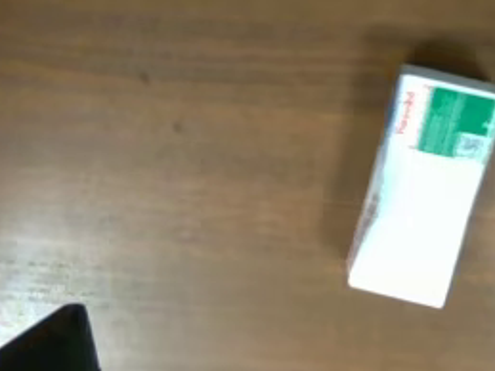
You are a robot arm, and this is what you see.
1. What distance separates the carton from the camera in metres? Return JSON.
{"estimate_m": 0.313}
2. Tell me the width of the carton in the real world. Measure in metres. Return JSON.
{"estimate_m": 0.053}
3. Sanity check: how long is the carton really in metres? Return JSON.
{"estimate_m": 0.124}
